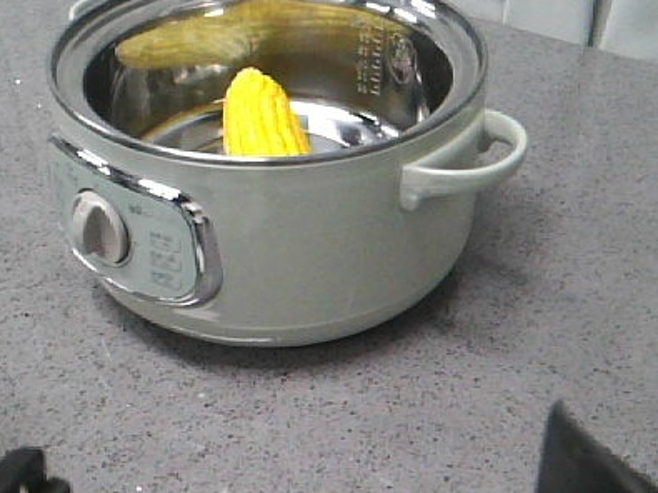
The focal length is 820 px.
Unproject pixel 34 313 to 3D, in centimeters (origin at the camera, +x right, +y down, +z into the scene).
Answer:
(-17.5, 4.0, 47.8)

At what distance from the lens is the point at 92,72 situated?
1.508ft

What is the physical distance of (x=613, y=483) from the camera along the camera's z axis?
96 mm

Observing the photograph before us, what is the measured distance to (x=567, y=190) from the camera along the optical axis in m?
0.592

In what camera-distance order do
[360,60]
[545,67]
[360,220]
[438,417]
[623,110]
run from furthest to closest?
1. [545,67]
2. [623,110]
3. [360,60]
4. [438,417]
5. [360,220]

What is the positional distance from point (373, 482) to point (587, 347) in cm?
15.5

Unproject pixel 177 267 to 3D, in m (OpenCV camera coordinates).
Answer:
(-0.074, 0.010, 0.395)

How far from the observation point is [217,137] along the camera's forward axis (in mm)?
548

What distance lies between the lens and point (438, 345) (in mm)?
467

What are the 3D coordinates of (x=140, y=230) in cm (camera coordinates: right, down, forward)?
(-9.1, -0.8, 39.2)

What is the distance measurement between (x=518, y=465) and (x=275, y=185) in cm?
18.1

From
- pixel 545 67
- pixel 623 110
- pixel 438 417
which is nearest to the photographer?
pixel 438 417

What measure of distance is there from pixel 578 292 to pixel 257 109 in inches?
8.77

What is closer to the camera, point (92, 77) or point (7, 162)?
point (92, 77)

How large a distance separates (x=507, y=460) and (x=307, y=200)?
0.162m

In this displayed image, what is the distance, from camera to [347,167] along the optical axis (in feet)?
1.228

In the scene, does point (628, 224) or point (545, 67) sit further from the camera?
point (545, 67)

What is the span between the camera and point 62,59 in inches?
17.44

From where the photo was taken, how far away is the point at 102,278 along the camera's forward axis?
436 mm

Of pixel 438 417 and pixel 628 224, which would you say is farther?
pixel 628 224

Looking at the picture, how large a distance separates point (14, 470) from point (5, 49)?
29.07 inches

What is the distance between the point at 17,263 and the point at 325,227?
0.234 m

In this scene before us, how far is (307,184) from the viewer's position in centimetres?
37.3
